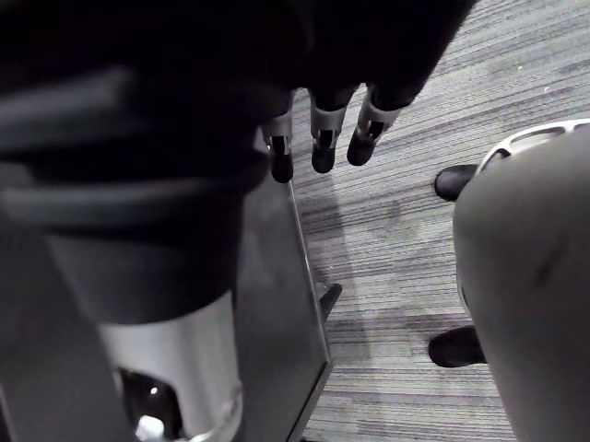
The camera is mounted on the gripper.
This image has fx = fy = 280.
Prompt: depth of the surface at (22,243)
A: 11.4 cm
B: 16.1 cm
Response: B

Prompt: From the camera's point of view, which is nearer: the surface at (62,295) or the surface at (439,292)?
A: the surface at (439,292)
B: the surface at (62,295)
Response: B

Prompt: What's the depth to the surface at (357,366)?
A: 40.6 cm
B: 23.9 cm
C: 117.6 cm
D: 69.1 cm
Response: D

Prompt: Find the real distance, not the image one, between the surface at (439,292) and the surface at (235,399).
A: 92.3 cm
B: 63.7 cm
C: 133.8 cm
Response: B

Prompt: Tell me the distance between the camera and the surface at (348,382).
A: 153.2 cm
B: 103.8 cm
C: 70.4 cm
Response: C

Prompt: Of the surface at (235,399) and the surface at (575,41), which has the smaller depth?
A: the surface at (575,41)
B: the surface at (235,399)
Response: B

